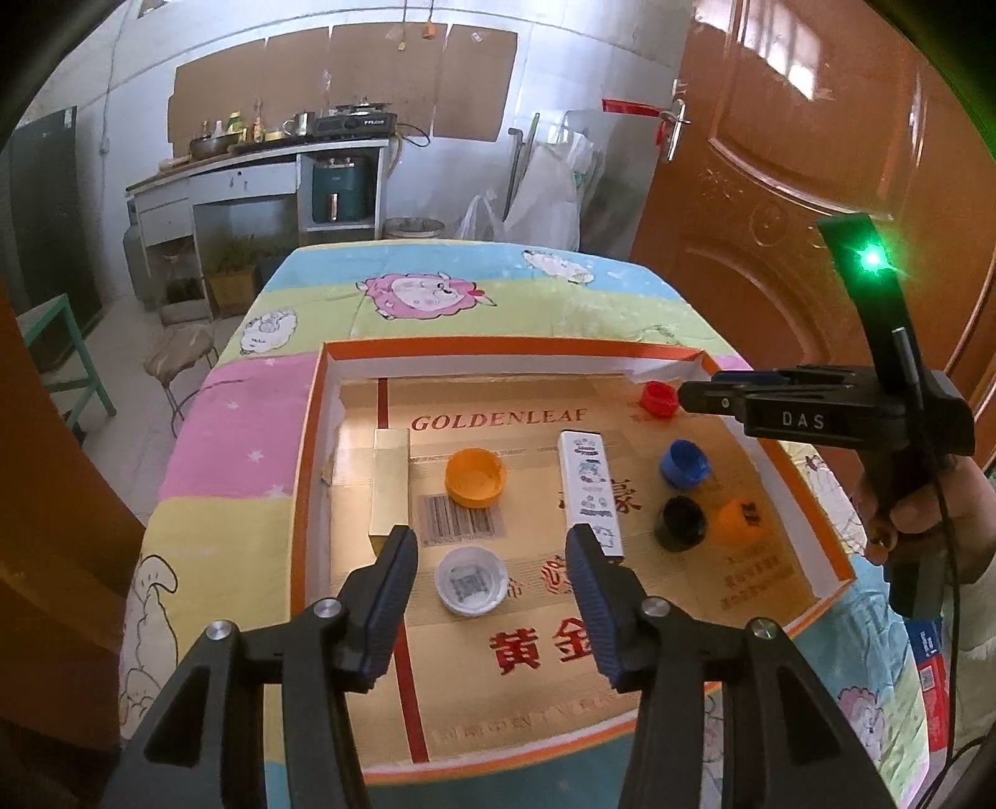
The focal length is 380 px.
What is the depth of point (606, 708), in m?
0.13
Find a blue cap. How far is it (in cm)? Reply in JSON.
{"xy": [686, 465], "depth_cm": 21.7}
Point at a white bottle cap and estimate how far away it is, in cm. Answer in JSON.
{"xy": [472, 577], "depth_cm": 15.4}
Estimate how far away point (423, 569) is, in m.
0.16
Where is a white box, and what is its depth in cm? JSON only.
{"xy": [589, 501], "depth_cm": 18.3}
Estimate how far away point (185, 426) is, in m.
0.19
